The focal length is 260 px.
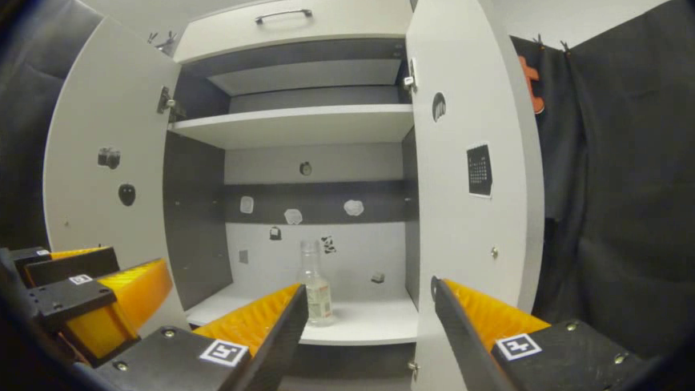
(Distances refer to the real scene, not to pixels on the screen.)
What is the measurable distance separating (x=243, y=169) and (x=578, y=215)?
3.853ft

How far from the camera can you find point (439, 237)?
295 mm

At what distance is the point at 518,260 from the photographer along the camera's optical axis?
0.421ft

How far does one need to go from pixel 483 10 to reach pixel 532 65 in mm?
938

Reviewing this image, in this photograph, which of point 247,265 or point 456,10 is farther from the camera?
point 247,265

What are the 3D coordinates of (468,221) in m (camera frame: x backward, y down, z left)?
(-0.207, 0.028, -0.106)

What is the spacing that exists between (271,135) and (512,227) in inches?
20.80

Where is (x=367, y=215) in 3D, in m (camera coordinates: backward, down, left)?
(-0.700, 0.064, -0.053)

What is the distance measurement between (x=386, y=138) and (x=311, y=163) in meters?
0.225

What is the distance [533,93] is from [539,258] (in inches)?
36.31

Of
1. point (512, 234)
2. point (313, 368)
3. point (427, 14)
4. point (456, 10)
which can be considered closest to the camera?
point (512, 234)

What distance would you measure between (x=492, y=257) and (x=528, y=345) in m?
0.115

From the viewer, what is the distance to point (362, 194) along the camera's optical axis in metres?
0.700

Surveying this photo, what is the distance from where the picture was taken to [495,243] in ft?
0.525

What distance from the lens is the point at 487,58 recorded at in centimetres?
14.0

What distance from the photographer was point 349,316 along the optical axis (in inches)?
20.43

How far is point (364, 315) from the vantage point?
0.526m

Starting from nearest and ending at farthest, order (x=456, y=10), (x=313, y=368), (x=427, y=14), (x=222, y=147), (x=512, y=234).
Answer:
(x=512, y=234)
(x=456, y=10)
(x=427, y=14)
(x=313, y=368)
(x=222, y=147)

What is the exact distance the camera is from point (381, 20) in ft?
1.216

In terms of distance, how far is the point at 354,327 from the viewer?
464mm

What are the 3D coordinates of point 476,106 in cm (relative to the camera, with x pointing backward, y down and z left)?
(-17.3, -7.9, -10.1)

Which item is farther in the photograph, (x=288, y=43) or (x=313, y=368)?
(x=313, y=368)
